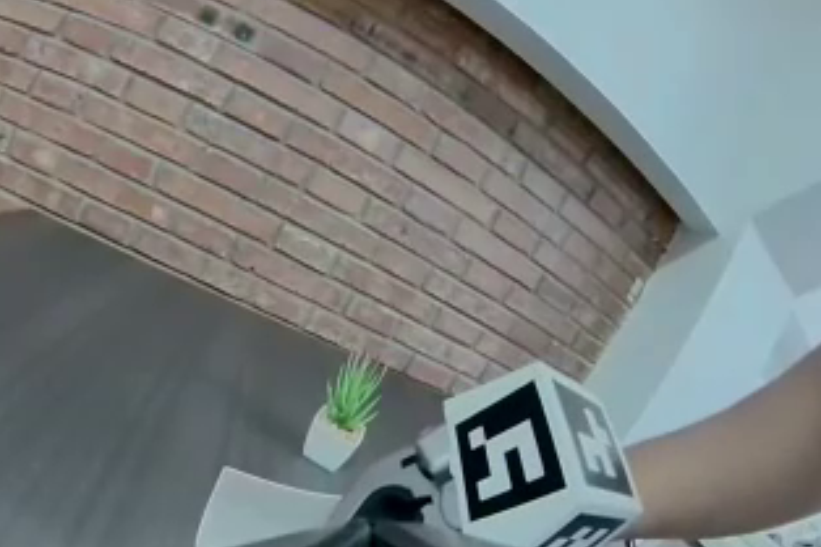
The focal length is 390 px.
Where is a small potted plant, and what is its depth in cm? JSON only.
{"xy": [351, 391], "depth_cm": 39.8}
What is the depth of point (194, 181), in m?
0.646
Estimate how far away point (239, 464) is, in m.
0.342
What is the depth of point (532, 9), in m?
0.509
